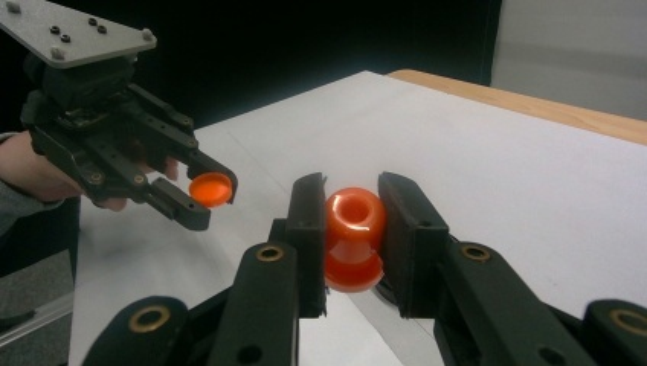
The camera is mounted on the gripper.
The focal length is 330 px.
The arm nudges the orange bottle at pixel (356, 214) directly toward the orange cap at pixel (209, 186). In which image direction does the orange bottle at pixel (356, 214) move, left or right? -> Left.
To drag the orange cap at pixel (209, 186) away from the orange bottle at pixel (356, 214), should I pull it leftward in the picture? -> Yes.
